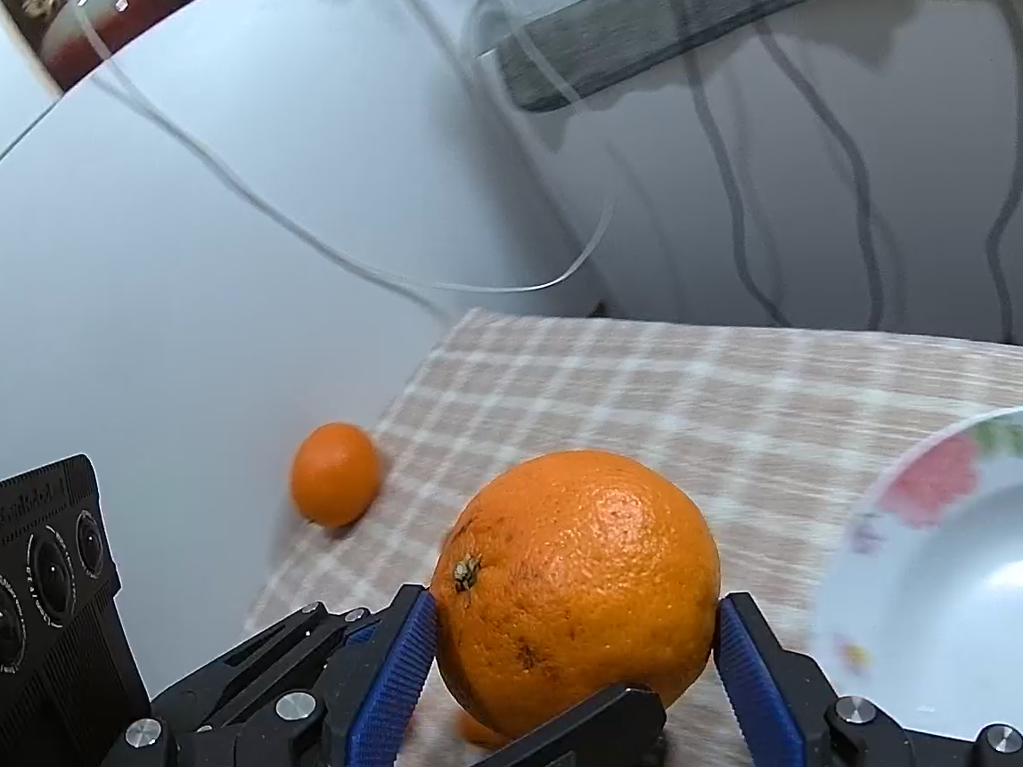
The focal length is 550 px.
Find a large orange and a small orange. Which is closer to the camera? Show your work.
Large orange: pixel (576, 575), depth ~ 10.2 cm
Small orange: pixel (334, 482), depth ~ 34.5 cm
Comparison: 10.2 < 34.5
Closer to the camera: large orange
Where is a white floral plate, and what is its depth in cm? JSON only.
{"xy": [1008, 530], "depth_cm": 15.0}
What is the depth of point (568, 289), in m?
0.588
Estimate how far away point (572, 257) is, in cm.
58.4
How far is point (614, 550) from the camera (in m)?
0.104
